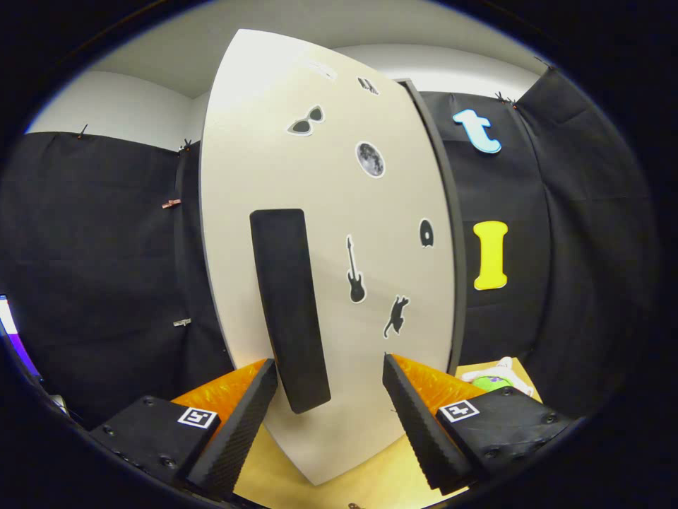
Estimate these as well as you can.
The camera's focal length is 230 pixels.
Query: Straight-line distance, the spot at 488,283 to the spot at 181,186, in cm? Answer in JSON.
Result: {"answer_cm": 161.7}
Query: For this photo, is the spot at 181,186 or the spot at 140,214 closer to the camera? Answer in JSON.
Result: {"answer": "spot at 140,214"}
Query: What's the additional depth of the spot at 165,235 compared with the spot at 520,203, in cm? Answer in JSON.
Result: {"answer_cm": 25.2}
Query: From the spot at 165,235, how far is the spot at 520,203, in cm? Answer in JSON.
Result: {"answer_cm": 167.4}
Query: In terms of distance from the camera, by what margin does the spot at 168,301 exceed the spot at 488,283, in cm? Answer in JSON.
Result: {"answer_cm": 13.5}
Query: Report the point-to-point distance between the spot at 445,145 and the spot at 168,301. (in cm) Answer in JSON.
Result: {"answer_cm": 150.1}
